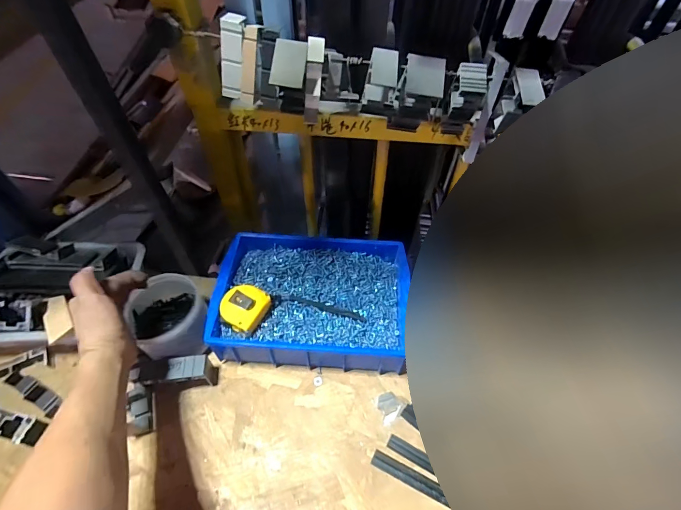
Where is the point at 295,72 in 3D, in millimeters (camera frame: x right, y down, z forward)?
(-54, -219, 440)

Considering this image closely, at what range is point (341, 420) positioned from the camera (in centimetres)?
53.4

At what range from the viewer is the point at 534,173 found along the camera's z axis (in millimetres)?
707

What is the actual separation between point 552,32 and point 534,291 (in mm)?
460

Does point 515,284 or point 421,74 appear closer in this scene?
point 421,74

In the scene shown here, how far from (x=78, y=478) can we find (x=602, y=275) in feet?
2.569

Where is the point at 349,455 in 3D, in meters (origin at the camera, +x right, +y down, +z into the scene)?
(0.012, 0.277, 0.508)

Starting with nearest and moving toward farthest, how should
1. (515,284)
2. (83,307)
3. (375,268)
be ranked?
1. (83,307)
2. (375,268)
3. (515,284)

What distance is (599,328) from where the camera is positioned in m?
0.653

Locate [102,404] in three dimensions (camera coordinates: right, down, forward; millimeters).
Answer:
(-235, 148, 363)

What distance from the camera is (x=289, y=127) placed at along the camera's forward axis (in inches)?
23.44

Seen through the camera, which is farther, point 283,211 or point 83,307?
point 283,211

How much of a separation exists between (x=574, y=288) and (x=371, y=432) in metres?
0.474

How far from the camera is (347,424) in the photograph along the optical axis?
53.2cm

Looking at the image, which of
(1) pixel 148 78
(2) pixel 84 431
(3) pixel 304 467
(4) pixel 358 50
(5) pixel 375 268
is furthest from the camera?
(1) pixel 148 78

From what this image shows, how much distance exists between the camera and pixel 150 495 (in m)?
0.477

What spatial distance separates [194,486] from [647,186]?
790 mm

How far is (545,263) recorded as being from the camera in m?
0.728

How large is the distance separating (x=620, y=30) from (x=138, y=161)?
78.9 cm

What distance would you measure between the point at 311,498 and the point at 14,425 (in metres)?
0.421

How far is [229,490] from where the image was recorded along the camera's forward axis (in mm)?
481

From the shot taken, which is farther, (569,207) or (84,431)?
(569,207)

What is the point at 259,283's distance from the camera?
0.589 metres
